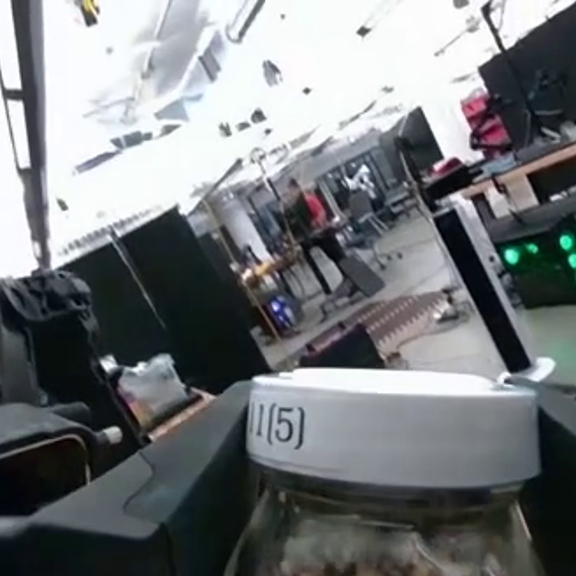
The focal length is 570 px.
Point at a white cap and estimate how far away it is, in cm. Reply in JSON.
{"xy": [394, 429], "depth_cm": 7.8}
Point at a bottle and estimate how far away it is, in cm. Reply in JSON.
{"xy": [385, 550], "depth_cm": 7.7}
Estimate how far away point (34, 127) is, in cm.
374.7
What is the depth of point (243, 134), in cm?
576.2
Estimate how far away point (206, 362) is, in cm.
371.4
